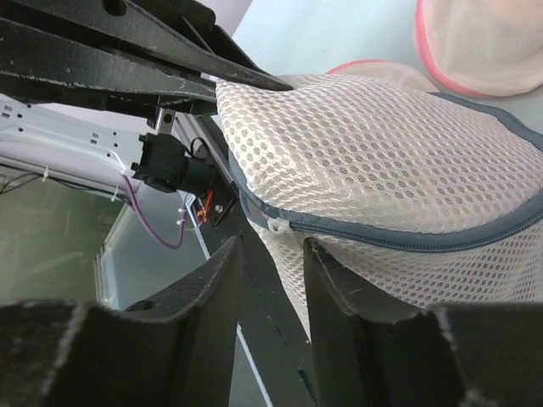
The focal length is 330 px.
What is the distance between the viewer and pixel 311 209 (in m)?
0.12

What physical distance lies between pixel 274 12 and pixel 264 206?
2.075 feet

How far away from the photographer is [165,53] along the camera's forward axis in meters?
0.14

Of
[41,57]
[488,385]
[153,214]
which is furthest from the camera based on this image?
[153,214]

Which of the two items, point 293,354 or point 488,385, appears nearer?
point 488,385

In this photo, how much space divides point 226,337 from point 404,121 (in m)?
0.11

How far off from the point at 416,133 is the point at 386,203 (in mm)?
41

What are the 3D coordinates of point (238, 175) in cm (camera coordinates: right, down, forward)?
(-1.4, -1.1, 12.6)

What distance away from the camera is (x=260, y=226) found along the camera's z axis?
0.14 metres

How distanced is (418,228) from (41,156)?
0.86 metres

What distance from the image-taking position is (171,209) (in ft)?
2.38

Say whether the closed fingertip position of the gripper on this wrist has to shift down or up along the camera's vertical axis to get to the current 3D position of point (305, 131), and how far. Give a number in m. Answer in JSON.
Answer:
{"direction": "up", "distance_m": 0.044}

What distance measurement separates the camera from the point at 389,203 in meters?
0.11

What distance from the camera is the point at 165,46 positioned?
142 millimetres

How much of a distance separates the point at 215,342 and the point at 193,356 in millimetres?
18

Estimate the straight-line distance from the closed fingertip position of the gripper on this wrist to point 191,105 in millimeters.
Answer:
98

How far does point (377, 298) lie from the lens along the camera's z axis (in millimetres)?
78

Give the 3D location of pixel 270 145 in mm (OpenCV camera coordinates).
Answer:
(-2, -21, 115)

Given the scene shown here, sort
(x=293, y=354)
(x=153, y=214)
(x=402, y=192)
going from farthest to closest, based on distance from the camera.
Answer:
(x=153, y=214) → (x=293, y=354) → (x=402, y=192)

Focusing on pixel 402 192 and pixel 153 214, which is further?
pixel 153 214

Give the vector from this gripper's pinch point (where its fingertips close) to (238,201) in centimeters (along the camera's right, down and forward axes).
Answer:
(-5.9, -2.4, 39.7)

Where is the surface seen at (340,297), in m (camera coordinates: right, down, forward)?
(0.016, 0.022, 0.080)

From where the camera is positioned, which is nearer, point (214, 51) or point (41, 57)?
point (41, 57)

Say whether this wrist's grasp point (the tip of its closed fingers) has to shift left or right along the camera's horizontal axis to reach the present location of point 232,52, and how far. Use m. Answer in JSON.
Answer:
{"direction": "left", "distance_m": 0.022}

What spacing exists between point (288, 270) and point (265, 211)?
0.04 meters

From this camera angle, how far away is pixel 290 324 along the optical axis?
40.5 cm

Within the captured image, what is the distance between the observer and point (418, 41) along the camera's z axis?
33.5 centimetres
